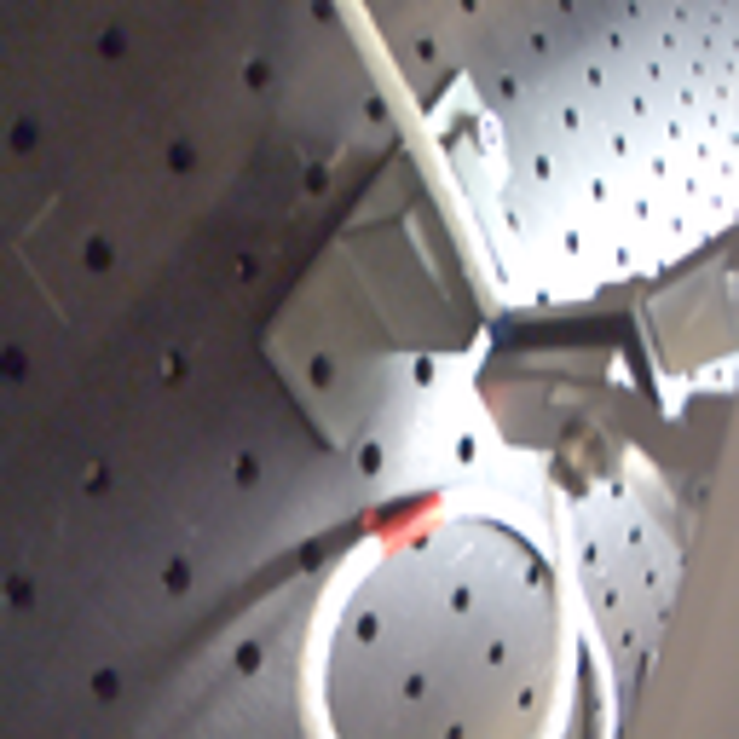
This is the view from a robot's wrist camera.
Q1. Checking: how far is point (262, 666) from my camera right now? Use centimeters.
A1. 14.2 cm

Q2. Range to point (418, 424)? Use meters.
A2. 0.169 m

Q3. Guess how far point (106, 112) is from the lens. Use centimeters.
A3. 11.6 cm

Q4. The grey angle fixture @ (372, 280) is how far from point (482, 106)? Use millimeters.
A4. 63 mm

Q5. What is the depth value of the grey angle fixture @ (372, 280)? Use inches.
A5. 5.8 in

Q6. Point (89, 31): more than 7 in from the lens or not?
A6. no

